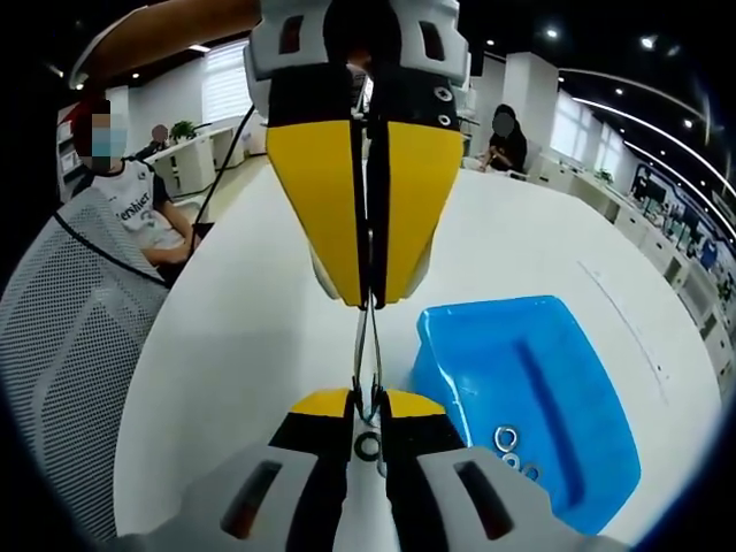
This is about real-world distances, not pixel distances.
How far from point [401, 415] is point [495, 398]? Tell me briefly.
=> The estimated distance from point [401, 415] to point [495, 398] is 101 mm.
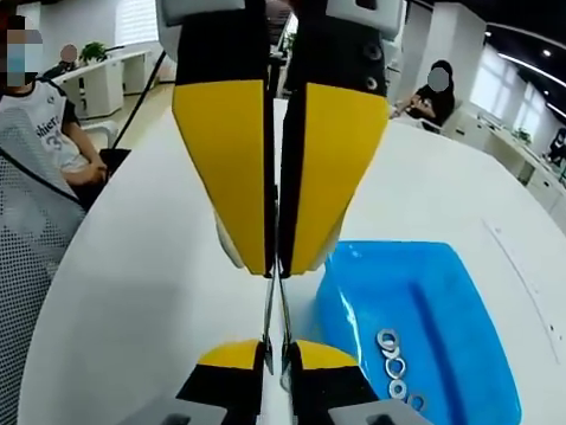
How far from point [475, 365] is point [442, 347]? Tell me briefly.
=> The estimated distance from point [475, 365] to point [442, 347] is 38 mm.
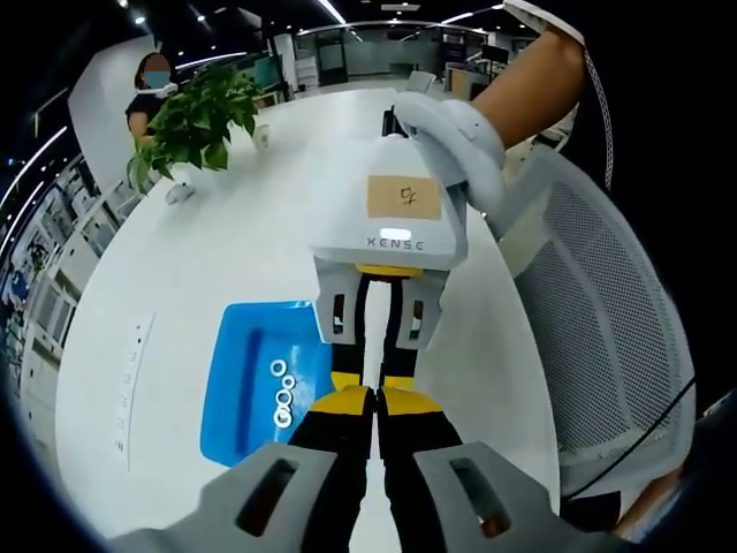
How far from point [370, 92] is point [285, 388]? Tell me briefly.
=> The estimated distance from point [370, 92] to point [285, 388] is 1544 mm.
